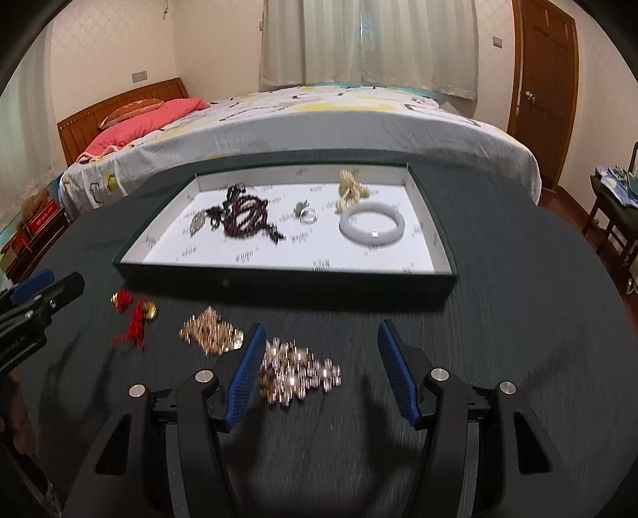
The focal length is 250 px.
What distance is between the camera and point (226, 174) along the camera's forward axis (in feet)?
1.108

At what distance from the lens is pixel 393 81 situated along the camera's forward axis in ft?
4.367

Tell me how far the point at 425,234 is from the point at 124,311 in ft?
1.066

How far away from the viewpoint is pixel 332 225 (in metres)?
0.262

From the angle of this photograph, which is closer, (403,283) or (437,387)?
(437,387)

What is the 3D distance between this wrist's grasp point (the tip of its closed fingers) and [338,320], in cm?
5.1

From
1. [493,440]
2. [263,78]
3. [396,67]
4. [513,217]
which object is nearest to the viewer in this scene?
[493,440]

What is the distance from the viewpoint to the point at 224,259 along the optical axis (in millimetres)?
233

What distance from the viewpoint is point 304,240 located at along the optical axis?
0.806 ft

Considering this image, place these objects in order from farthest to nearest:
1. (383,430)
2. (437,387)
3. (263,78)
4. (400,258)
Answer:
(263,78)
(400,258)
(383,430)
(437,387)

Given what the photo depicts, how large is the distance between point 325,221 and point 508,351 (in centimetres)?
22.3

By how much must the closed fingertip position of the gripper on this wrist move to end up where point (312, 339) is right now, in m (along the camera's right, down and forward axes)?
(-0.009, 0.015, 0.040)

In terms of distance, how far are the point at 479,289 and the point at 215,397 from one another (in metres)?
0.218

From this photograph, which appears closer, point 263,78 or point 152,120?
point 152,120

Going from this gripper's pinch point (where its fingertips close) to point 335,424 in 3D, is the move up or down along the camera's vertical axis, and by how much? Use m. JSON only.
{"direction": "down", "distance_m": 0.057}

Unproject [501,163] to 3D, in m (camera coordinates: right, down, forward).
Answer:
(0.427, -0.248, 0.427)

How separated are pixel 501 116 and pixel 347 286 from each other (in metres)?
2.256

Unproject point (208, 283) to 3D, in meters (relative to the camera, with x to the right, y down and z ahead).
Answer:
(-0.096, 0.013, 0.190)

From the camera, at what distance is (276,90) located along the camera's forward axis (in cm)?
154.3

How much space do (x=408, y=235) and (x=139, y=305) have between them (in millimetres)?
278

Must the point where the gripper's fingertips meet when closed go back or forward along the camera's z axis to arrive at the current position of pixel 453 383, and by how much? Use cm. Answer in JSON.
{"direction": "back", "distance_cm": 6.1}

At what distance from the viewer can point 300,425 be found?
12.5 cm

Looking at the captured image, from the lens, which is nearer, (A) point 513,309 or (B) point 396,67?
(A) point 513,309

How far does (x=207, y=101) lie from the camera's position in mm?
1669

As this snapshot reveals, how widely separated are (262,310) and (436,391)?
0.148 meters

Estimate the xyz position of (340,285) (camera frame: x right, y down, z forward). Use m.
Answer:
(0.013, 0.013, 0.174)

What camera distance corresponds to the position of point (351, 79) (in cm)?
139.4
